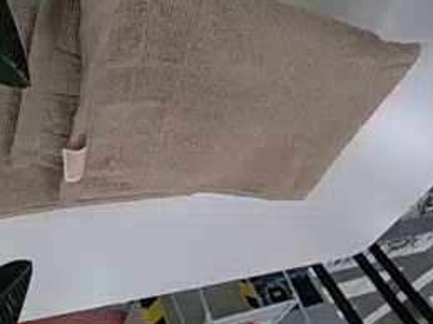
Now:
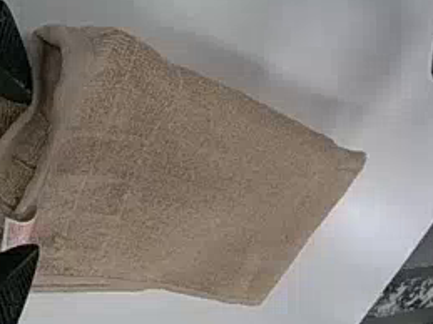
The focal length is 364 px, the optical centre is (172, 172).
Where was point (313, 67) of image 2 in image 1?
out of view
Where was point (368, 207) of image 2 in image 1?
[419, 127]
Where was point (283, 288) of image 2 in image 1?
[327, 197]
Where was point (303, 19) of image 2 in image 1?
out of view
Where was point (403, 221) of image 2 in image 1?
out of view
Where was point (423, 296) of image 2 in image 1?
out of view
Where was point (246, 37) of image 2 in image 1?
out of view
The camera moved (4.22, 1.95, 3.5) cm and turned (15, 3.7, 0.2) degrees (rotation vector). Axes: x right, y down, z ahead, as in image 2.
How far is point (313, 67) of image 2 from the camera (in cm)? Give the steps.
Match in image 1: out of view, so can't triangulate
Depth ~ 27.4 cm
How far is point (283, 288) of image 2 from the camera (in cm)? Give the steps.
Match in image 1: (327, 197)
Lens distortion: small
Corrected for the turn = (327, 197) rotated by (-15, -3.7, -0.2) degrees = (308, 294)
Shift in x = 308 - 283 = 25 px
Pixels from centre = 308 - 172 = 136 px
Depth = (focal length * move right - pixels from centre * move ahead) / shift = (364 * 4.22 - 136 * 3.5) / 25 = (1536.08 - 476) / 25 = 1060.08 / 25 = 42.4 cm
